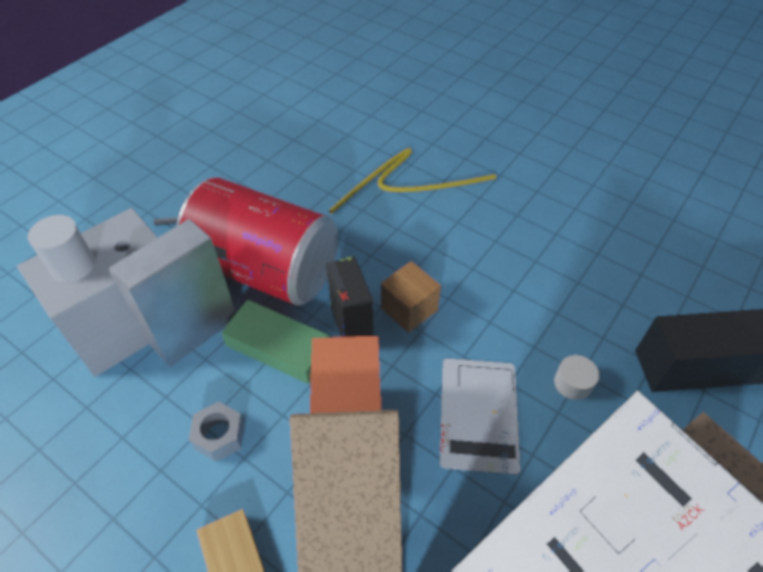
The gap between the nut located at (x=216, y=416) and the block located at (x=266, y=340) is 47 mm.
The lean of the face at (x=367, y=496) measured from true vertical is 43 deg.
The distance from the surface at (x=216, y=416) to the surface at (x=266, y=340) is 65 mm.
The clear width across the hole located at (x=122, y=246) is 11 mm.
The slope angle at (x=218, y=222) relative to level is 33 deg.
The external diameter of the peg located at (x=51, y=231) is 29 mm.
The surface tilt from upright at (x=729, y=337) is 90 deg.
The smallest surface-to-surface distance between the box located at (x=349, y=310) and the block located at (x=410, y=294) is 16 mm.
